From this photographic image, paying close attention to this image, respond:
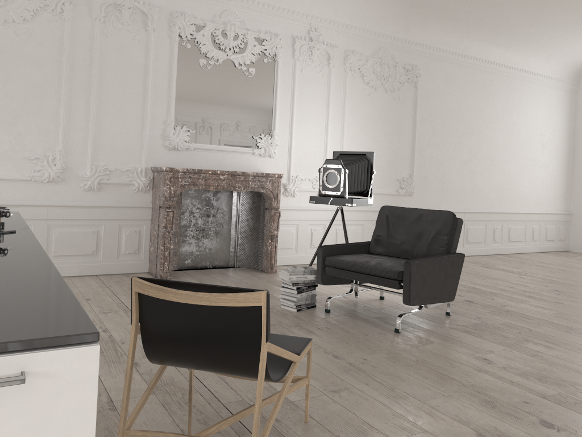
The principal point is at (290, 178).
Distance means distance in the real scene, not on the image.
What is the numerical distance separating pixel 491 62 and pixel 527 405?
7.38 m

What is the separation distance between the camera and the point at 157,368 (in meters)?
3.02

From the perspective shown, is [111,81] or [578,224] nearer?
[111,81]

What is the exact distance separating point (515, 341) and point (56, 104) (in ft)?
16.2

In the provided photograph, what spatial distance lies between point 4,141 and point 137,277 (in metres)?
4.02

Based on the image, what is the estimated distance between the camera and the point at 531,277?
6887 mm

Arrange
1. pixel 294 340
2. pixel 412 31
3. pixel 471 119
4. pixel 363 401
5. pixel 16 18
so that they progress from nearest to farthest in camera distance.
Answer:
pixel 294 340
pixel 363 401
pixel 16 18
pixel 412 31
pixel 471 119

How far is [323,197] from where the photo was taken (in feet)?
17.2

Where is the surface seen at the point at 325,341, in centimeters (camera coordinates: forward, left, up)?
(369, -26, -120)

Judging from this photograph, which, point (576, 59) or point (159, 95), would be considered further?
point (576, 59)

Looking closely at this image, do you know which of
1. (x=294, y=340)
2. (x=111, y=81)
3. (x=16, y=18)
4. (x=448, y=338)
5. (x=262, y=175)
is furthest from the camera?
(x=262, y=175)

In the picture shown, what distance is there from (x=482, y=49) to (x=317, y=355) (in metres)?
7.11

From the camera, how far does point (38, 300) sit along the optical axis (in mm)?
1079

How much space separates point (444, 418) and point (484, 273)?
4.91m

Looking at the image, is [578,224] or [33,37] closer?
[33,37]

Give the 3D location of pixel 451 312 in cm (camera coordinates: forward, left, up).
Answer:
(476, -152, -127)

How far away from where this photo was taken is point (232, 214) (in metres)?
6.56

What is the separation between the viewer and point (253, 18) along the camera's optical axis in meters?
6.53

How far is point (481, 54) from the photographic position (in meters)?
8.79

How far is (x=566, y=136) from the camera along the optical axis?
33.7 ft

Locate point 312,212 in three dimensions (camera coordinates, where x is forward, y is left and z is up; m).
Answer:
(7.06, -0.30, -0.48)

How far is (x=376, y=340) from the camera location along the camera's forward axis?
3.78 metres

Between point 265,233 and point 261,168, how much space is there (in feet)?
2.93
